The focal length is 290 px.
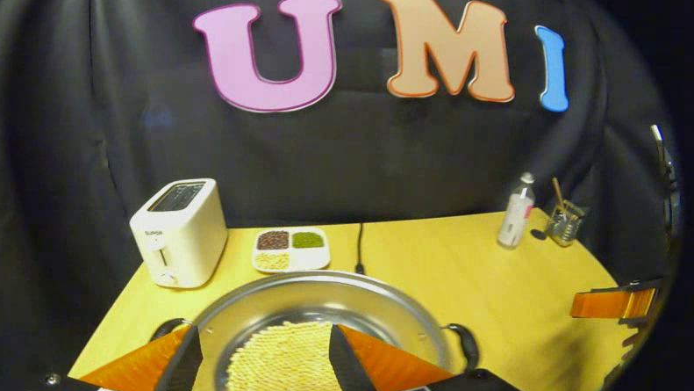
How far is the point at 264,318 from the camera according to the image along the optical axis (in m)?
0.308

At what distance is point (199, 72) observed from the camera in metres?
0.479

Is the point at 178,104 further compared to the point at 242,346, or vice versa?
the point at 178,104

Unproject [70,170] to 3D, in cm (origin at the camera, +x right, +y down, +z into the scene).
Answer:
(-62.0, -7.9, 40.9)

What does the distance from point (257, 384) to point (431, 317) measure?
8.53 inches

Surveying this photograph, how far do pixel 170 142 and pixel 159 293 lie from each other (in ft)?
1.269

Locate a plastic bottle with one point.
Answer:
(515, 211)

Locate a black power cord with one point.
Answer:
(359, 246)

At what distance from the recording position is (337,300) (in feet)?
1.097

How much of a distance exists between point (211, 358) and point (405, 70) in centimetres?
63.6

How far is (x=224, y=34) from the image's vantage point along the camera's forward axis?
1.462 ft

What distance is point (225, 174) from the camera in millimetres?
603

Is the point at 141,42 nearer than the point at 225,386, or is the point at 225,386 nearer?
the point at 225,386

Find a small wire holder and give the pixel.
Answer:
[561,224]

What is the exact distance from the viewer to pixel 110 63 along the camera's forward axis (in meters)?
0.411

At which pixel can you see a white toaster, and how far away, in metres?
(177,232), 0.361 metres

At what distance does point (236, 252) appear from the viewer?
53.6 cm

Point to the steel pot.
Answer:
[316, 307]

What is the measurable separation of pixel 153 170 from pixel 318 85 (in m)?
0.460

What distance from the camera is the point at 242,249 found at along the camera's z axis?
21.60 inches

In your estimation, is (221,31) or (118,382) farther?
(221,31)

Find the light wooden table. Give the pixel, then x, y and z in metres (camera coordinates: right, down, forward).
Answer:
(473, 281), at (0.257, 0.178, 0.486)

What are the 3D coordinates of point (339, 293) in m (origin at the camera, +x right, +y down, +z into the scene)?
(-0.003, 0.138, 0.332)
